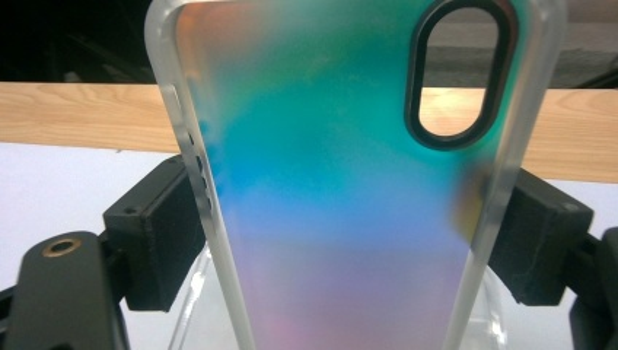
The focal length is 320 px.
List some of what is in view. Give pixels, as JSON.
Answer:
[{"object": "iridescent phone case", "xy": [343, 181]}]

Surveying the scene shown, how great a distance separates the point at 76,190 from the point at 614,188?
369 mm

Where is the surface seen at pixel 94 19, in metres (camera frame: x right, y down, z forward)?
(-0.777, -0.562, 1.140)

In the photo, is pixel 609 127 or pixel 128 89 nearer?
pixel 609 127

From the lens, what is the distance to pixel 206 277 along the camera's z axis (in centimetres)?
18.6

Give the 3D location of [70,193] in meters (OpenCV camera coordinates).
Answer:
(-0.184, 0.014, 0.243)

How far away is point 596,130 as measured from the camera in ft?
0.764

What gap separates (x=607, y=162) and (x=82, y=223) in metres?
0.370

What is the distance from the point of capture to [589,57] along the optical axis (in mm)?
1184

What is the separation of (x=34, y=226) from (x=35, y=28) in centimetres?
128.5

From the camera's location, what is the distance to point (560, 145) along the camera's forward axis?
0.231 m

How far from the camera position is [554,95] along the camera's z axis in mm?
255

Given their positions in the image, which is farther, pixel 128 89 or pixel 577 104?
pixel 128 89

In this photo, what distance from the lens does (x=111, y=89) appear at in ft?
1.140

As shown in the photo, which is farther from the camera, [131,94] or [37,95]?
[37,95]

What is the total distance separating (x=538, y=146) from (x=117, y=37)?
1412mm

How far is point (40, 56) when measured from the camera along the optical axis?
3.827 feet

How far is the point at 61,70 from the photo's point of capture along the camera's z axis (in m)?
1.218
